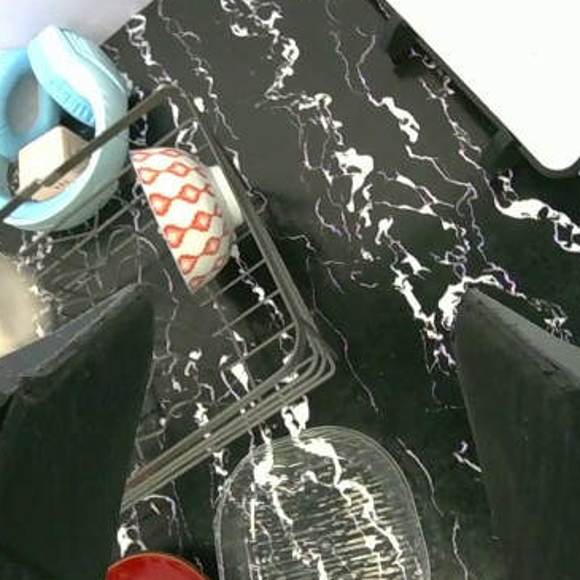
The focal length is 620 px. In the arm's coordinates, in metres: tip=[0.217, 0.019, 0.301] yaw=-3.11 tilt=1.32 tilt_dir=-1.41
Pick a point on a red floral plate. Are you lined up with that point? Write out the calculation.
Red floral plate: pixel (148, 574)
Spot straight below the gripper: (518, 425)
Error right in the image ≈ -0.266 m
Error up in the image ≈ -0.090 m
Image right, in the arm's axes = (cos(yaw), sin(yaw)) = (cos(-3.11), sin(-3.11)) = (-1.000, -0.032)
Image up, in the arm's axes = (-sin(yaw), cos(yaw)) = (0.032, -1.000)
Move = error right × image right + error up × image up = -0.266 × (-1.000, -0.032) + (-0.090) × (0.032, -1.000) = (0.263, 0.099) m
Target = tip + move = (0.217, 0.019) + (0.263, 0.099) = (0.480, 0.118) m
Length of the move = √(0.263² + 0.099²) = 0.281 m
Lined up (within 0.02 m)? 0.281 ≥ 0.02, so no
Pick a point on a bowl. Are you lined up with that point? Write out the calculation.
Bowl: pixel (194, 205)
Spot straight below the gripper: (518, 425)
Error right in the image ≈ -0.174 m
Error up in the image ≈ 0.144 m
Image right, in the arm's axes = (cos(yaw), sin(yaw)) = (cos(-3.11), sin(-3.11)) = (-1.000, -0.032)
Image up, in the arm's axes = (-sin(yaw), cos(yaw)) = (0.032, -1.000)
Move = error right × image right + error up × image up = -0.174 × (-1.000, -0.032) + 0.144 × (0.032, -1.000) = (0.179, -0.138) m
Target = tip + move = (0.217, 0.019) + (0.179, -0.138) = (0.396, -0.119) m
Length of the move = √(0.179² + (-0.138)²) = 0.226 m
Lined up (within 0.02 m)? 0.226 ≥ 0.02, so no
